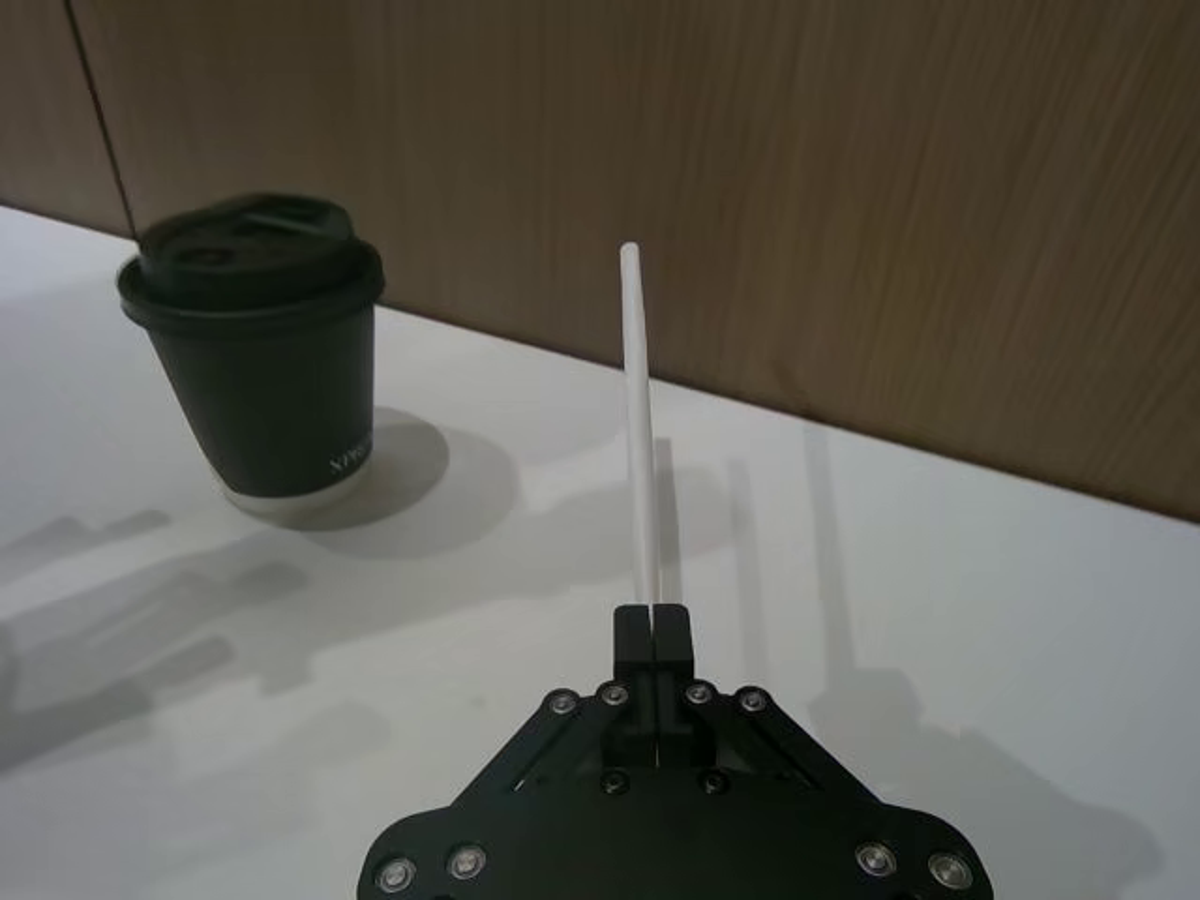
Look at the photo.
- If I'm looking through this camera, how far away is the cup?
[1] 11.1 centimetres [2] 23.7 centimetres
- 2
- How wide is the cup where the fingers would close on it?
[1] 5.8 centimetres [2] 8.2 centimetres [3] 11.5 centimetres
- 2
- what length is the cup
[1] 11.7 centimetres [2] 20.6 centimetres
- 1
